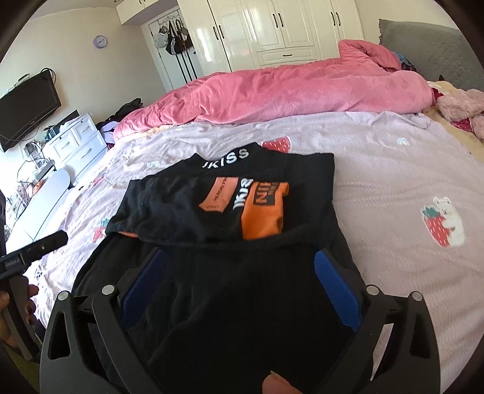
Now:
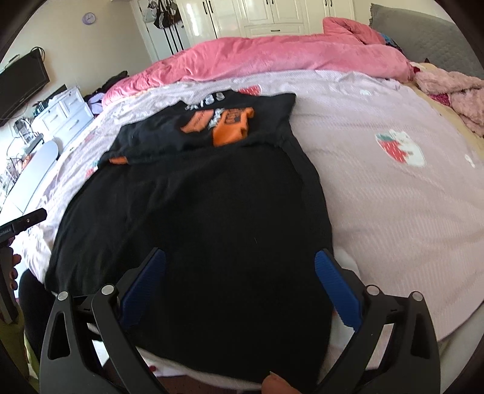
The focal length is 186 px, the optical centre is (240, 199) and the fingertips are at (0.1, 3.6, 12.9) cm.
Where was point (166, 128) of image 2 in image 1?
[182, 200]
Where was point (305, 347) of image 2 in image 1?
out of view
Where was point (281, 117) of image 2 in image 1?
[324, 201]
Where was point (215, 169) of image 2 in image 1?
[249, 284]
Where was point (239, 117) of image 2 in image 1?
[273, 196]
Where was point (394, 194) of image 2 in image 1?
[435, 297]
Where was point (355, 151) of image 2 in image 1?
[403, 243]
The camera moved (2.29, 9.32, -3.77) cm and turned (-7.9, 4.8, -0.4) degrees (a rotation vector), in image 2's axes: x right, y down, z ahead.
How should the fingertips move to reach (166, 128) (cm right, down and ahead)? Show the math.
Match in image 1: (182, 200)
Lens distortion: too large to triangulate
Estimated depth ≈ 29.6 cm
Right of the camera ≈ -13.1 cm
Down from the camera ≈ -12.7 cm
From the fingertips = (right, down, depth) - fingertips = (-13.1, -12.7, 29.6) - (0.1, 3.6, 12.9) = (-13.2, -16.3, 16.7) cm
Would closing now pinch that exact spot? no
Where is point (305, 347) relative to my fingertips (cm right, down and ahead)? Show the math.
Match in image 1: out of view, so can't triangulate
Estimated depth ≈ 9.2 cm
Right of the camera ≈ 4.5 cm
Down from the camera ≈ 10.1 cm
From the fingertips = (right, down, depth) - fingertips = (4.5, 10.1, 9.2) - (0.1, 3.6, 12.9) = (4.4, 6.5, -3.7) cm
Would closing now pinch that exact spot? no
